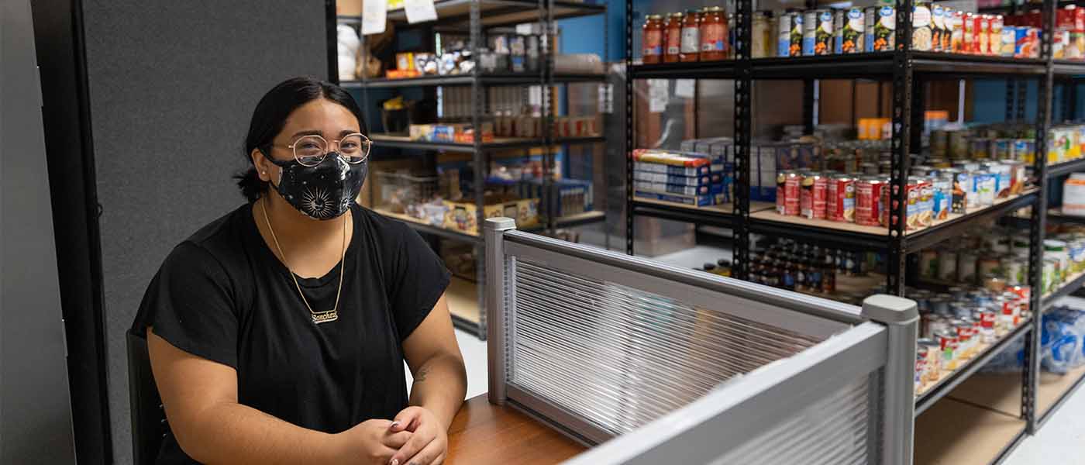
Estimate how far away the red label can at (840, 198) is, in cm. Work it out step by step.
Edge pixels: (841, 175), (840, 221)
True size ≈ 14.3 cm
Apparent size = √((841 - 840)² + (221 - 175)²) = 46 px
Focal length ≈ 810 px
Distance from the camera = focal length × true size / apparent size = 810 × 14.3 / 46 = 251.8 cm
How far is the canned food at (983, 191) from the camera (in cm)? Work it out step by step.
Edge pixels: (980, 170), (983, 206)
True size ≈ 12.2 cm
Apparent size = √((983 - 980)² + (206 - 170)²) = 36 px
Distance from the camera = focal length × true size / apparent size = 810 × 12.2 / 36 = 274.5 cm
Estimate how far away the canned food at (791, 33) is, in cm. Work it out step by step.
Edge pixels: (791, 10), (789, 56)
True size ≈ 14.4 cm
Apparent size = √((791 - 789)² + (56 - 10)²) = 46 px
Distance from the camera = focal length × true size / apparent size = 810 × 14.4 / 46 = 253.6 cm
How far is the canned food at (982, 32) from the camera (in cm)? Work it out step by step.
Edge pixels: (981, 14), (981, 54)
True size ≈ 13.1 cm
Apparent size = 54 - 14 = 40 px
Distance from the camera = focal length × true size / apparent size = 810 × 13.1 / 40 = 265.3 cm
